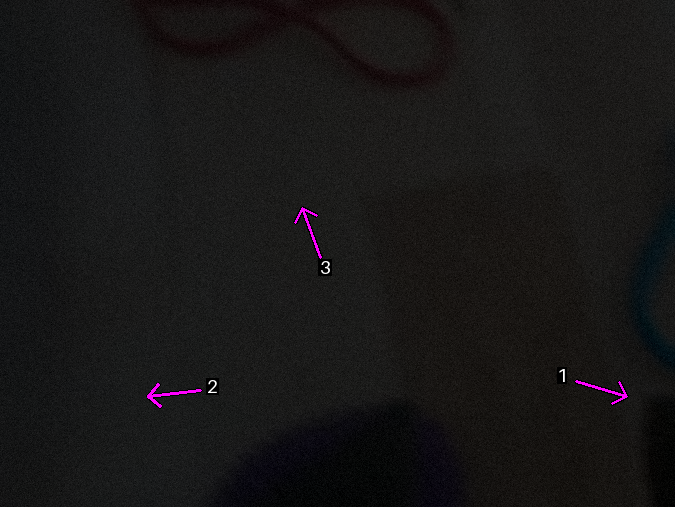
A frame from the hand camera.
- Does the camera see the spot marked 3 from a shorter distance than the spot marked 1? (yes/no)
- no
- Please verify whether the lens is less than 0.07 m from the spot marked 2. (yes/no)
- no
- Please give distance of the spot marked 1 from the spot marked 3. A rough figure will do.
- ~0.08 m
